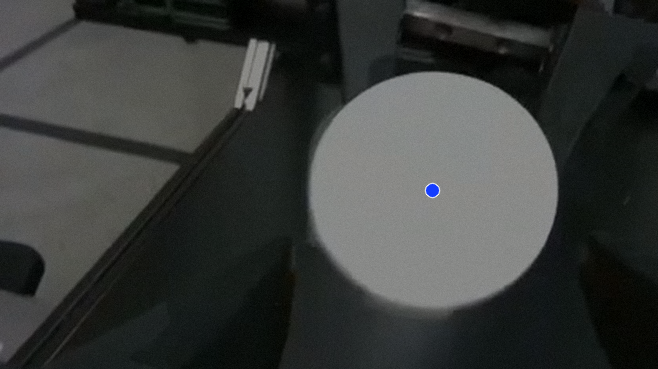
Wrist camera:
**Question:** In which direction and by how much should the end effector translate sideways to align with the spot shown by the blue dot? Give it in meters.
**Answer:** left by 0.005 m

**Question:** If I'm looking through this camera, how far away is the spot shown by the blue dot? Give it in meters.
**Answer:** 0.088 m

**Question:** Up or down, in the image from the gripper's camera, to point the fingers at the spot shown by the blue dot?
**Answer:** up

